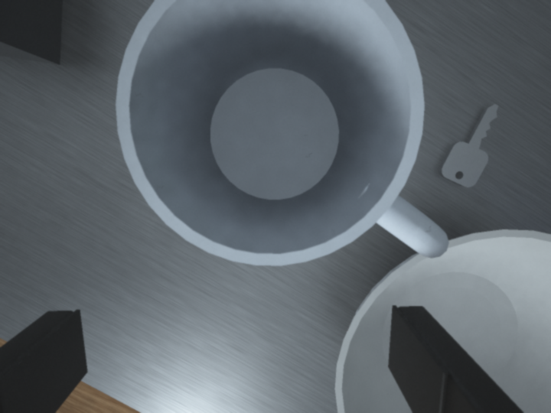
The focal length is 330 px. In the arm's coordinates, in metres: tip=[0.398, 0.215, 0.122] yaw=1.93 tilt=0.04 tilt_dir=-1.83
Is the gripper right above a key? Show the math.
Key: pixel (468, 154)
Spot straight below the gripper: (255, 261)
Offset right in the image ≈ 0.107 m
Offset up in the image ≈ 0.056 m
Image right, in the arm's axes = (cos(yaw), sin(yaw)) = (cos(1.93), sin(1.93)) = (-0.352, 0.936)
Image up, in the arm's axes = (-sin(yaw), cos(yaw)) = (-0.936, -0.352)
Move = offset right · image right + offset up · image up = 0.107 · (-0.352, 0.936) + 0.056 · (-0.936, -0.352) = (-0.090, 0.080) m
Target = tip + move = (0.398, 0.215) + (-0.090, 0.080) = (0.308, 0.295) m
Distance to move = √((-0.090)² + 0.080²) = 0.120 m
Lined up (within 0.02 m)? 0.120 ≥ 0.02, so no
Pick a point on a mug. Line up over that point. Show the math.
Mug: pixel (275, 125)
Spot straight below the gripper: (255, 261)
Offset right in the image ≈ 0.011 m
Offset up in the image ≈ 0.071 m
Image right, in the arm's axes = (cos(yaw), sin(yaw)) = (cos(1.93), sin(1.93)) = (-0.352, 0.936)
Image up, in the arm's axes = (-sin(yaw), cos(yaw)) = (-0.936, -0.352)
Move = offset right · image right + offset up · image up = 0.011 · (-0.352, 0.936) + 0.071 · (-0.936, -0.352) = (-0.070, -0.015) m
Target = tip + move = (0.398, 0.215) + (-0.070, -0.015) = (0.328, 0.200) m
Distance to move = √((-0.070)² + (-0.015)²) = 0.072 m
Lined up before moving (within 0.02 m)? 0.072 ≥ 0.02, so no
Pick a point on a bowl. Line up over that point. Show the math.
Bowl: pixel (472, 307)
Spot straight below the gripper: (255, 261)
Offset right in the image ≈ 0.116 m
Offset up in the image ≈ -0.025 m
Image right, in the arm's axes = (cos(yaw), sin(yaw)) = (cos(1.93), sin(1.93)) = (-0.352, 0.936)
Image up, in the arm's axes = (-sin(yaw), cos(yaw)) = (-0.936, -0.352)
Move = offset right · image right + offset up · image up = 0.116 · (-0.352, 0.936) + (-0.025) · (-0.936, -0.352) = (-0.017, 0.117) m
Target = tip + move = (0.398, 0.215) + (-0.017, 0.117) = (0.381, 0.332) m
Distance to move = √((-0.017)² + 0.117²) = 0.118 m
Lined up before moving (within 0.02 m)? 0.118 ≥ 0.02, so no
